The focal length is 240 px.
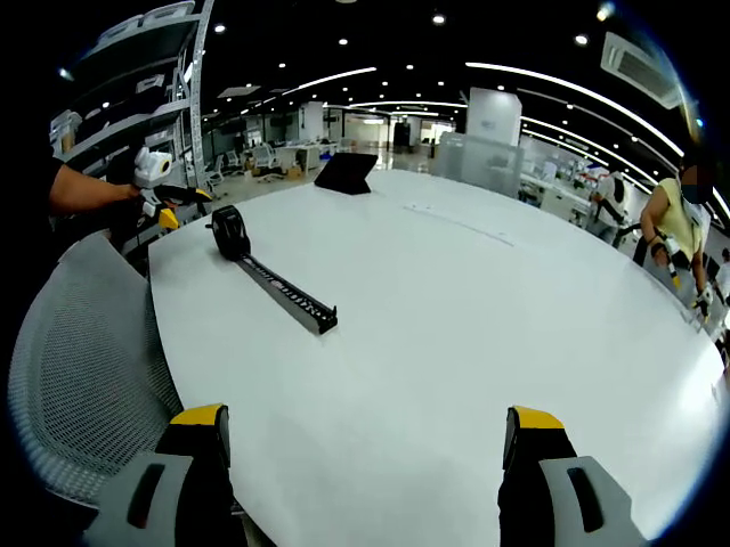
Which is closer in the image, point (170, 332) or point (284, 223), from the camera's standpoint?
point (170, 332)

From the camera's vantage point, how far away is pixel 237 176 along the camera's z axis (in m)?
4.439

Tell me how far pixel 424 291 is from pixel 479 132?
5.521 m

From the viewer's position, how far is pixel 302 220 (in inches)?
19.12

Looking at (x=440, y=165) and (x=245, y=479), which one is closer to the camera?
(x=245, y=479)

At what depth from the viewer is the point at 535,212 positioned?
679 millimetres

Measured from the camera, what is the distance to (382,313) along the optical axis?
267mm

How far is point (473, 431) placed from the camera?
0.519ft

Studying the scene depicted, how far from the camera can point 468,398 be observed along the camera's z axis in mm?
184

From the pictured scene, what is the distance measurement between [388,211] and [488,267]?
277 millimetres

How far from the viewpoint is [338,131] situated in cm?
515.4

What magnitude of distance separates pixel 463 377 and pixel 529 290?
0.209m

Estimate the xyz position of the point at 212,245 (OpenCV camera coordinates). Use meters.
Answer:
(-0.311, -0.090, 0.406)

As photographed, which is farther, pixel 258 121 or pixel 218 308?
pixel 258 121

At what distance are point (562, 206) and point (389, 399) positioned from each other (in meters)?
2.604

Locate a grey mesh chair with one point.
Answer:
(81,376)

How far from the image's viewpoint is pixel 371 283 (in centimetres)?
31.2

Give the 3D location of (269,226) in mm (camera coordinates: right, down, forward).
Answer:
(-206, -135, 464)
